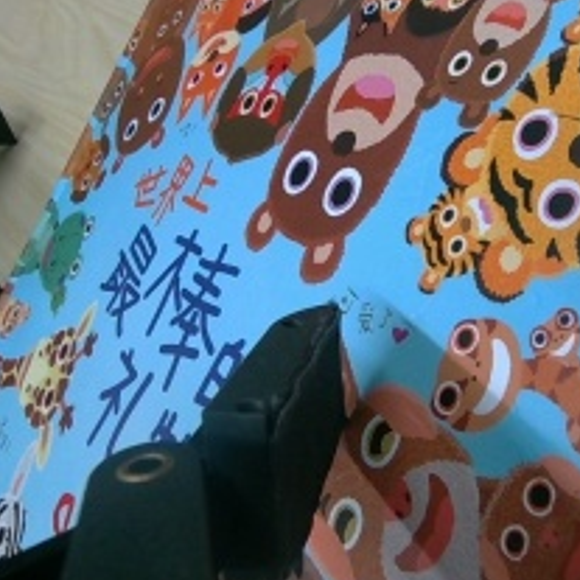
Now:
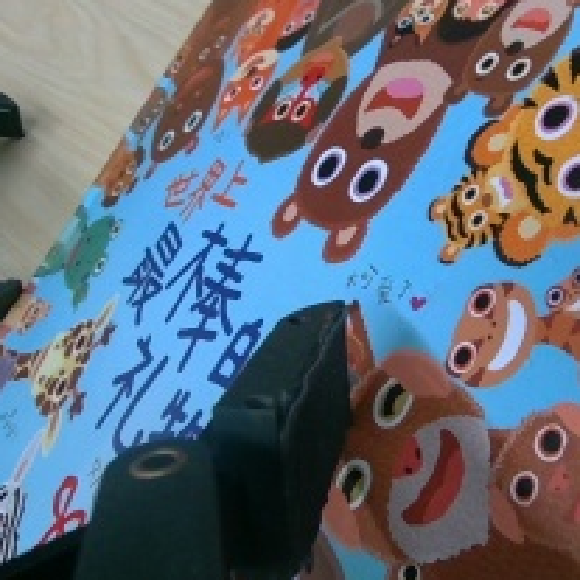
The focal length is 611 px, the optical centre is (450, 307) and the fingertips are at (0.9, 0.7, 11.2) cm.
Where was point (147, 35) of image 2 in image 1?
[116, 22]
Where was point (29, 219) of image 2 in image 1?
[18, 224]
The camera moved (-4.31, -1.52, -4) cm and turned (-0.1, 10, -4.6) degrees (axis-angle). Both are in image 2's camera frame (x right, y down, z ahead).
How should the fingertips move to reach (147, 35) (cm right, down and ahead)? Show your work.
In image 1: (116, 22)
Lens distortion: small
Without the rotation = (116, 22) rotated by (0.1, -10, 4.6) degrees = (-11, -47)
Parallax in x = -11 − 147 = -158 px
Pixels from centre = -11 − 450 = -461 px
Depth = (focal length × move right − pixels from centre × move ahead) / parallax = (611 × (-4.31) − (-461) × (-4)) / (-158) = (-2633.41 − 1844) / (-158) = -4477.41 / (-158) = 28.3 cm
Right of the camera ≈ -14.2 cm
Down from the camera ≈ -12.8 cm
Offset = (right, down, depth) − fingertips = (-14.2, -12.8, 28.3) − (0.9, 0.7, 11.2) = (-15.1, -13.5, 17.1) cm
Would the fingertips close on that exact spot? no
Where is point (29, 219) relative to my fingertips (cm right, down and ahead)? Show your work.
In image 1: (18, 224)
Lens distortion: small
Without the rotation = (18, 224) rotated by (0.1, -10, 4.6) degrees = (-157, 165)
Parallax in x = -157 − 29 = -186 px
Pixels from centre = -157 − 450 = -607 px
Depth = (focal length × move right − pixels from centre × move ahead) / parallax = (611 × (-4.31) − (-607) × (-4)) / (-186) = (-2633.41 − 2428) / (-186) = -5061.41 / (-186) = 27.2 cm
Right of the camera ≈ -18.9 cm
Down from the camera ≈ -3.9 cm
Offset = (right, down, depth) − fingertips = (-18.9, -3.9, 27.2) − (0.9, 0.7, 11.2) = (-19.8, -4.6, 16.0) cm
Would the fingertips close on that exact spot? no
